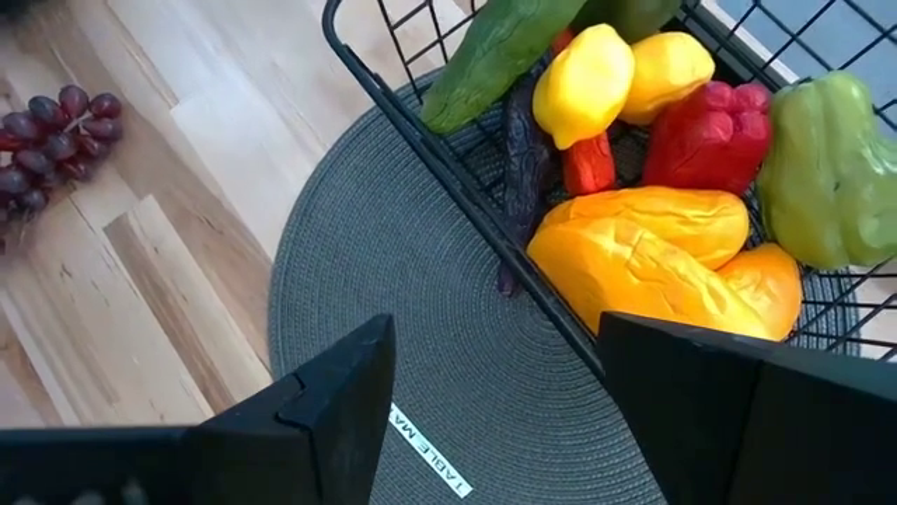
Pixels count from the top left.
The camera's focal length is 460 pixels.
Gust hitting the red pepper near 711,131 on its centre-facing side: would it move left or right in the photo?
Answer:
Right.
To slide the red pepper near 711,131 until it touches the cucumber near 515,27, which way, right or left, must the red pepper near 711,131 be pushed as seen in the image?
Answer:
Left.
